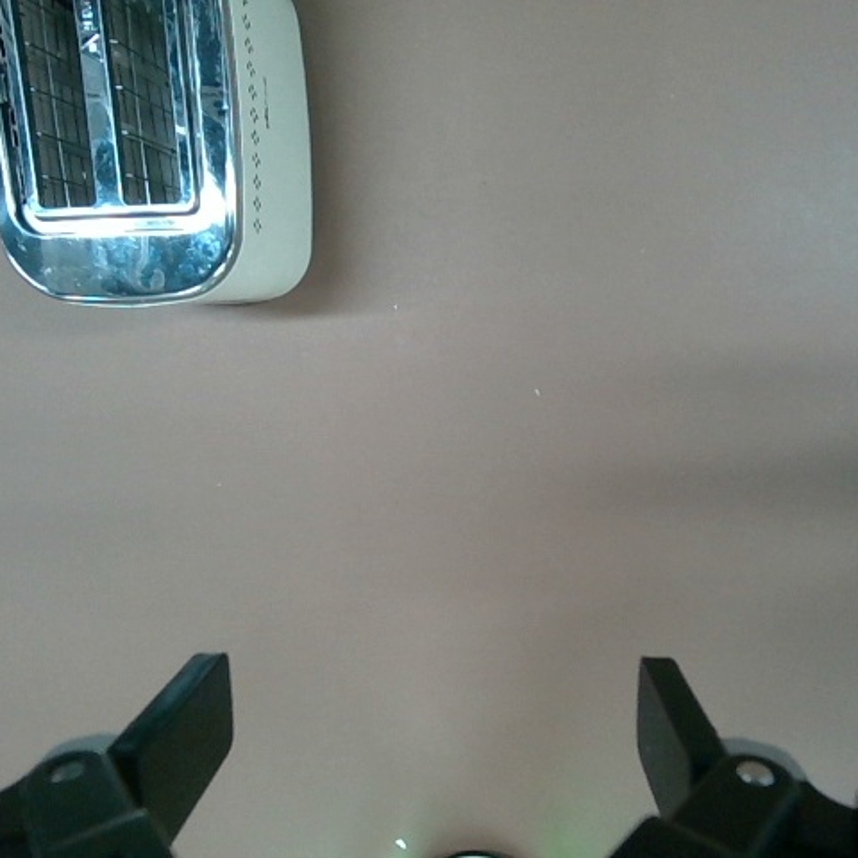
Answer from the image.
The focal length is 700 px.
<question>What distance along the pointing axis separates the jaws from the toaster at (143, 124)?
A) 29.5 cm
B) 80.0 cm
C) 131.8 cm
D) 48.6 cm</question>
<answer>A)</answer>
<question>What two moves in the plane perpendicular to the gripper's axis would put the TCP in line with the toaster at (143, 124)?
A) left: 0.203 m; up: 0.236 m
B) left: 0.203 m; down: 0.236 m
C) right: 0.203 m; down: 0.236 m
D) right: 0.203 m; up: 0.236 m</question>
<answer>A)</answer>
